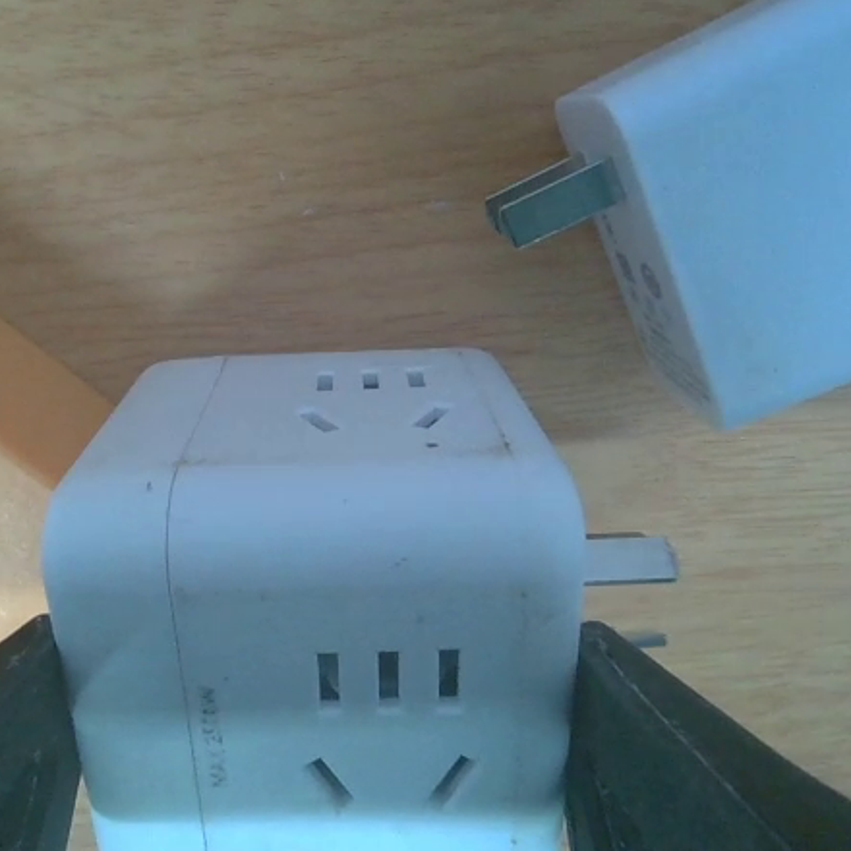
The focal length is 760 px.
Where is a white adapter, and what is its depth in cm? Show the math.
Location: (320, 561)
Edges: (51, 606), (581, 606)
Span in the image = 581 - 51 = 530 px
True span: about 5.4 cm
Distance = focal length * true span / span in the image = 760 * 5.4 / 530 = 7.7 cm
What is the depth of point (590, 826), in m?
0.081
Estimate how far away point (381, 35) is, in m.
0.113
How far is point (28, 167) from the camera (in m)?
0.120
